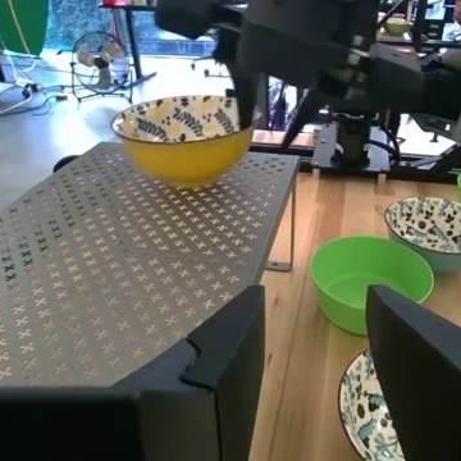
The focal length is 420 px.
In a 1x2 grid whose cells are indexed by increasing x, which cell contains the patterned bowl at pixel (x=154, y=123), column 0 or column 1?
column 0
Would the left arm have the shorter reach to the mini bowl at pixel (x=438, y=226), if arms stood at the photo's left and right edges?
no
